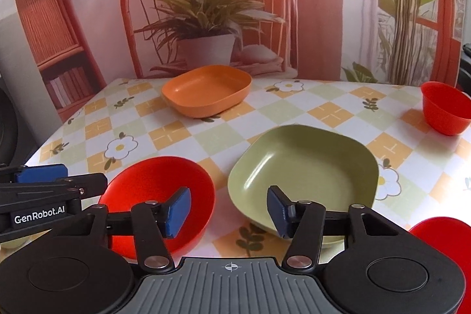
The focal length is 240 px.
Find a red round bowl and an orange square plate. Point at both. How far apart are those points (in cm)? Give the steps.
Red round bowl: at (155, 193), depth ≈ 25.1 cm
Orange square plate: at (207, 89), depth ≈ 46.3 cm
Gap in the image plane ≈ 15.5 cm
Depth gap = 46.3 - 25.1 = 21.2 cm
Total distance = sqrt(gap in the image plane^2 + depth gap^2) = sqrt(15.5^2 + 21.2^2) = 26.3 cm
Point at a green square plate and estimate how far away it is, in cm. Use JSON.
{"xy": [305, 174], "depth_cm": 26.9}
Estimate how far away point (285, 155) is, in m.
0.291
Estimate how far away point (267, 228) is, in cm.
20.0
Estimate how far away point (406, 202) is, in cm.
21.2
